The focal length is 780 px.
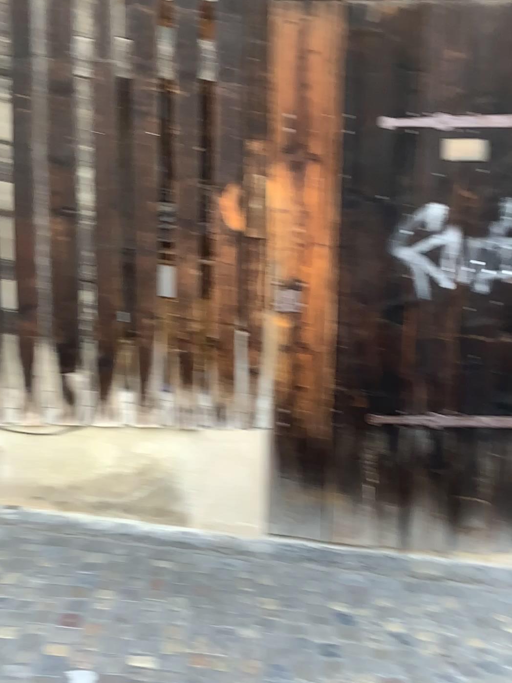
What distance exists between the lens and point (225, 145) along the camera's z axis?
3569 mm

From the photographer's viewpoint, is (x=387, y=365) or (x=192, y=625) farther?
(x=387, y=365)

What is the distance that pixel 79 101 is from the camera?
3575 millimetres

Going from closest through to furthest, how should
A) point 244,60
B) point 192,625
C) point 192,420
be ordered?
point 192,625
point 244,60
point 192,420

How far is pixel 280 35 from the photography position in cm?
347

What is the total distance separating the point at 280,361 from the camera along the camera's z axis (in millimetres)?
3716

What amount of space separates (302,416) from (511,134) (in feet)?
5.29

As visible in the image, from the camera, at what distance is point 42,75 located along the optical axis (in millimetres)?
3563

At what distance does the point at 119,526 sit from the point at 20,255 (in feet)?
4.53

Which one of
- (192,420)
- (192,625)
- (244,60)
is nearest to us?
(192,625)

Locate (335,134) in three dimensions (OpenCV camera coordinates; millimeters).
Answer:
(362, -942, 3526)

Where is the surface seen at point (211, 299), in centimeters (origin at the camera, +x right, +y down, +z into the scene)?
(-21, -20, 368)

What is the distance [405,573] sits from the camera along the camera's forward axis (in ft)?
12.1

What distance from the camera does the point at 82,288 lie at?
12.2ft

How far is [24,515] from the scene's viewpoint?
380cm

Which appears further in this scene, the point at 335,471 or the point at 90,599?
the point at 335,471

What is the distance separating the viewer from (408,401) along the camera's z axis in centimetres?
372

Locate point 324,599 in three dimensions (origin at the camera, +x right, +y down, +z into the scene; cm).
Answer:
(29, 110, 336)

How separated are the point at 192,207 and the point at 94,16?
96 cm

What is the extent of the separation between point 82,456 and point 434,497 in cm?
172

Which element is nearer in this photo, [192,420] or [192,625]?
[192,625]

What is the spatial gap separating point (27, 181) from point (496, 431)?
8.22ft

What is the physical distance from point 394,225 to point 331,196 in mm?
318
